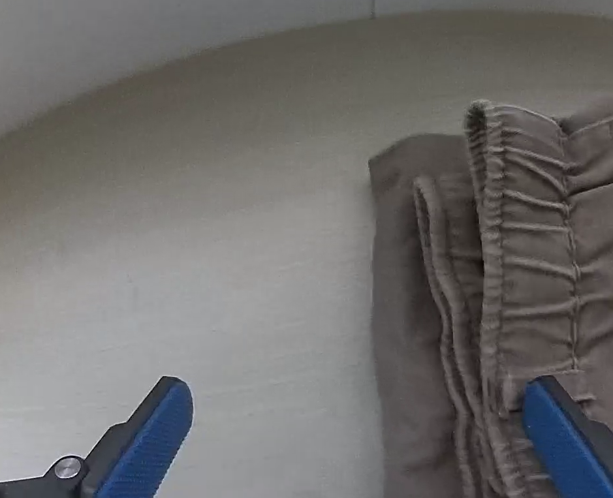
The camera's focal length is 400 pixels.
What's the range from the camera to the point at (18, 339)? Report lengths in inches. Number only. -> 7.6
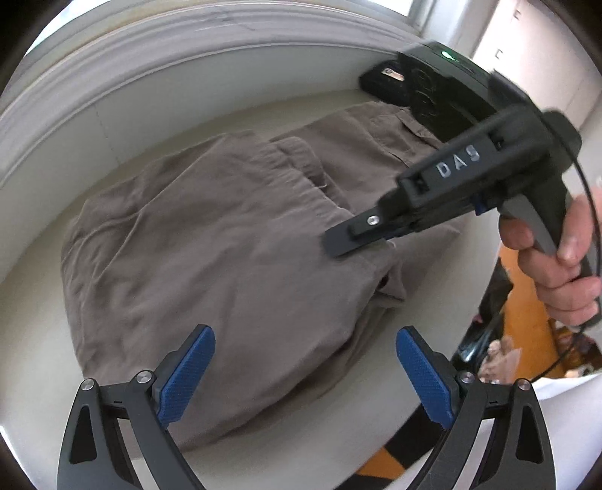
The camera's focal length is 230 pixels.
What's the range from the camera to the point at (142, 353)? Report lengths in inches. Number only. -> 4.8
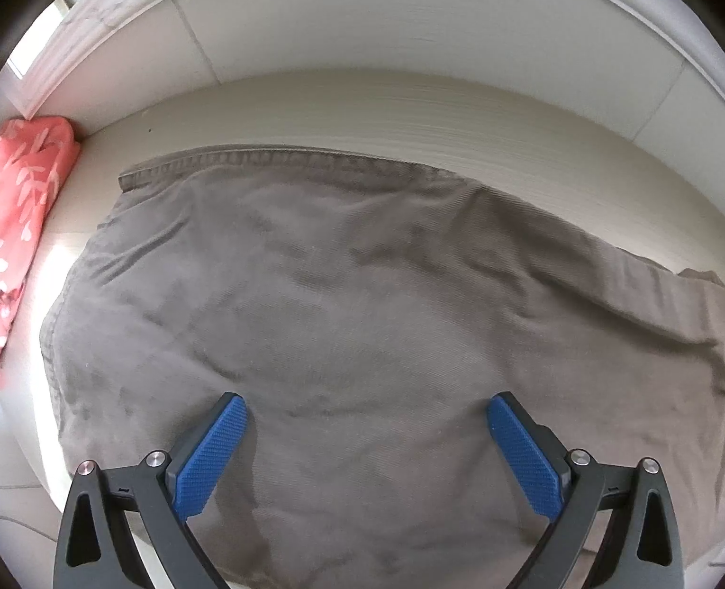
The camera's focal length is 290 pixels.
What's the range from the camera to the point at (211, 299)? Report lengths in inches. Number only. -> 5.4
